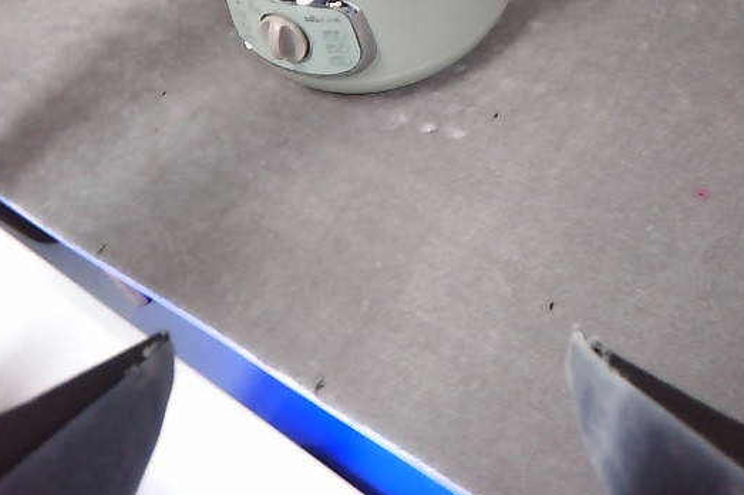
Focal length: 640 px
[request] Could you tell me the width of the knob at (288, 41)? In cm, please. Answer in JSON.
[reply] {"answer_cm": 2.7}
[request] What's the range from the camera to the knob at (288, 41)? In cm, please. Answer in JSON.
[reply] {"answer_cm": 46.5}
